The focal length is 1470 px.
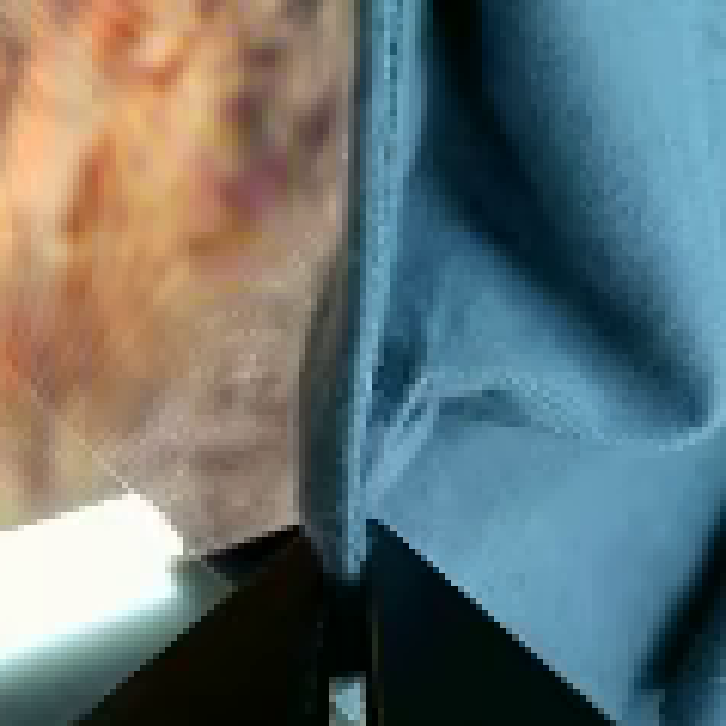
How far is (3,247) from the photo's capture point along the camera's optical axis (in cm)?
16.4

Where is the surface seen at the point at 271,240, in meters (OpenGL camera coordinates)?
(-0.012, 0.016, -0.188)

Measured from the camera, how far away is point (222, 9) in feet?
0.545

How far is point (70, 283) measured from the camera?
172 millimetres

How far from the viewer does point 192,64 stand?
0.550 ft

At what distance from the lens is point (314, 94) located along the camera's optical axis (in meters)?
0.180

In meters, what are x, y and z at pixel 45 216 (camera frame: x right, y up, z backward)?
(-0.036, 0.017, -0.165)

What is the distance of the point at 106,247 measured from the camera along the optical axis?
173mm

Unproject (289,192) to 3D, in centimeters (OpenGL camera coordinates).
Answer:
(-0.9, 2.2, -18.6)

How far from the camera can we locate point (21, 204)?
16.3 centimetres

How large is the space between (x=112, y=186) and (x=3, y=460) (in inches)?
1.46

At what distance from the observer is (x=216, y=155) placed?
17.6cm

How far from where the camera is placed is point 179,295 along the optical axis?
0.183m
